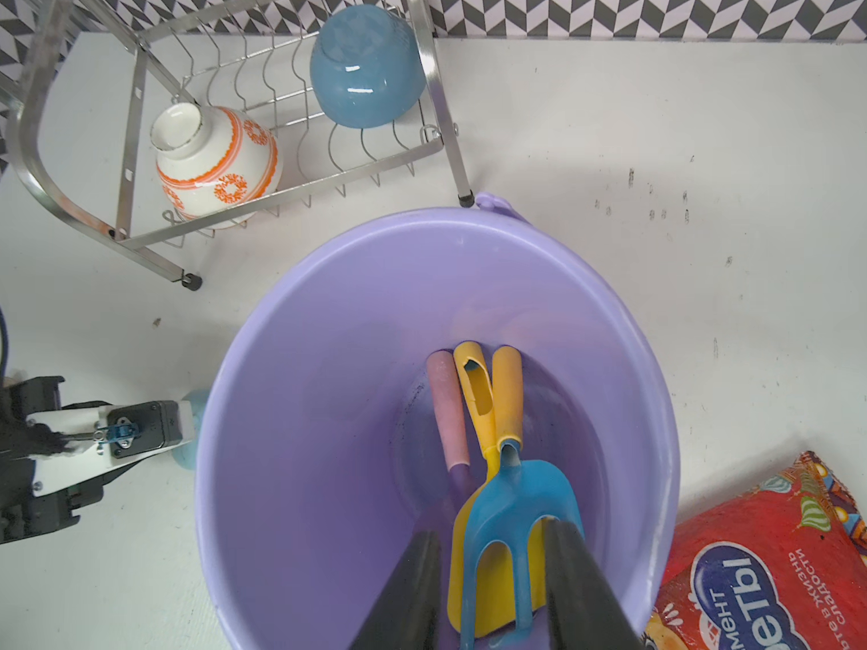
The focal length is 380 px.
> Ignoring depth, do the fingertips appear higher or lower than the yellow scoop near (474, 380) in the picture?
lower
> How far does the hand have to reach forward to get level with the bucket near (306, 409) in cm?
11.5
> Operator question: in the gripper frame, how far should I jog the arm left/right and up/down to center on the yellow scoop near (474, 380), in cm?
right by 0.3 and down by 6.8
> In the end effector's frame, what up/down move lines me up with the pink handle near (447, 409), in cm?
down by 8.6
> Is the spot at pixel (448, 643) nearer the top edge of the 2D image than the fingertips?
no
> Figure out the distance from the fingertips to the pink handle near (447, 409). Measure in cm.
18.1
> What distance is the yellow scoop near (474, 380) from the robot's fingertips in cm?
17.9
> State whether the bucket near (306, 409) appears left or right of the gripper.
left
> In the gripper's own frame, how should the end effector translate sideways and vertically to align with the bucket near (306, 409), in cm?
left by 9.6 and down by 5.3
